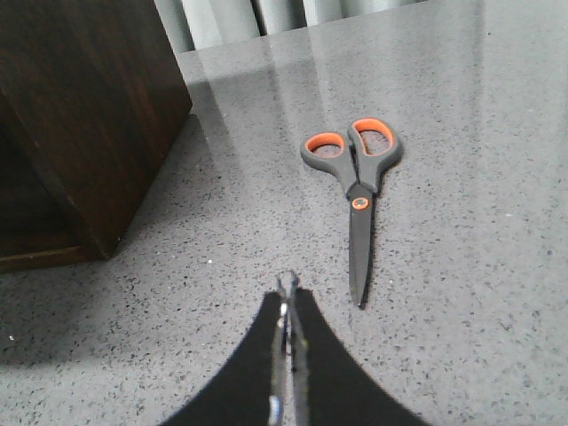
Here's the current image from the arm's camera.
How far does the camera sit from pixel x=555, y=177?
11.0 inches

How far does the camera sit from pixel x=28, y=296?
11.5 inches

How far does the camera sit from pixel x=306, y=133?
15.8 inches

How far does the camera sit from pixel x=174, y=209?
13.5 inches

